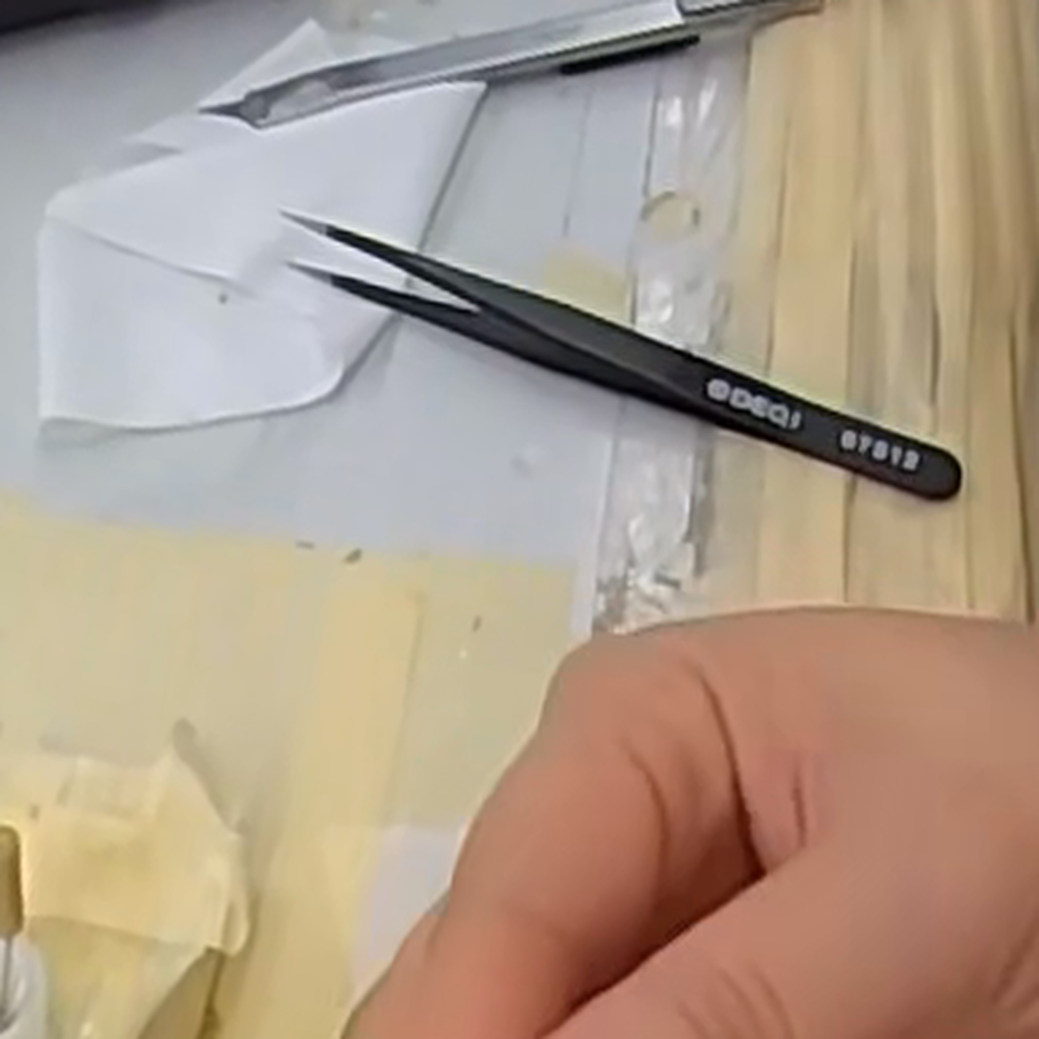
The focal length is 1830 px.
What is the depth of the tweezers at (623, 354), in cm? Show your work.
Edges: (299, 225), (961, 483)
Real size across the view: about 12.9 cm
Size in the image = sqrt((961 - 299)^2 + (483 - 225)^2) = 710 px
Distance = focal length * real size / size in the image = 1830 * 12.9 / 710 = 33.2 cm
